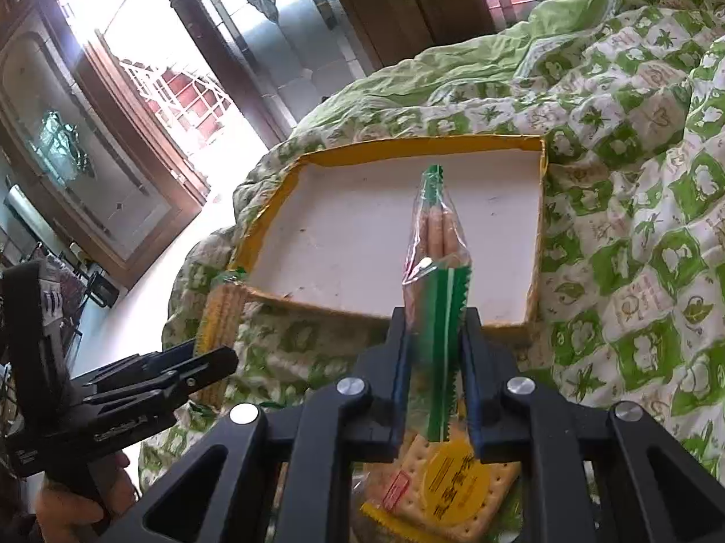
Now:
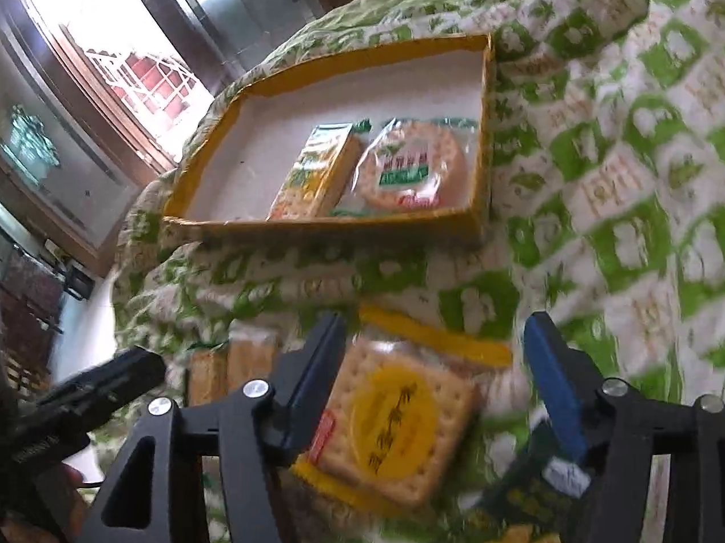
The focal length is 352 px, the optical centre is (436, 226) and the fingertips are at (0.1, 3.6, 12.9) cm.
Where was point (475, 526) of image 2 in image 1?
out of view
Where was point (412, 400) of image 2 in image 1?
[471, 466]
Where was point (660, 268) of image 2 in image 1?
[666, 375]
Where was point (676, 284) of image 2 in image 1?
[675, 389]
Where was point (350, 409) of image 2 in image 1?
[421, 472]
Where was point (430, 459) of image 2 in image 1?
[482, 510]
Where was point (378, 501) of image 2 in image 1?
[437, 539]
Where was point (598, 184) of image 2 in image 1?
[626, 300]
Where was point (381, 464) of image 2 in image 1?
[444, 513]
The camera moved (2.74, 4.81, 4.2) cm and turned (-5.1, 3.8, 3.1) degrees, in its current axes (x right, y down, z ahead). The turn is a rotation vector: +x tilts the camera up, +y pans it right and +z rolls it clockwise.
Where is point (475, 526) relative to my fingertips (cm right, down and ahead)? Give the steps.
Same point in image 1: out of view, so can't triangulate
Estimated depth ≈ 11.0 cm
Right of the camera ≈ 1.7 cm
Down from the camera ≈ 13.0 cm
From the fingertips = (right, down, depth) - fingertips = (1.7, 13.0, 11.0) - (0.1, 3.6, 12.9) = (1.6, 9.4, -1.9) cm
Between the fingers? no
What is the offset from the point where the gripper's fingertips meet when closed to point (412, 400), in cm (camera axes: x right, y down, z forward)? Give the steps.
Same point in image 1: (471, 466)
Lens distortion: too large to triangulate
Estimated depth ≈ 14.6 cm
Right of the camera ≈ -1.1 cm
Down from the camera ≈ 7.9 cm
From the fingertips = (right, down, depth) - fingertips = (-1.1, 7.9, 14.6) - (0.1, 3.6, 12.9) = (-1.2, 4.3, 1.7) cm
Between the fingers? no
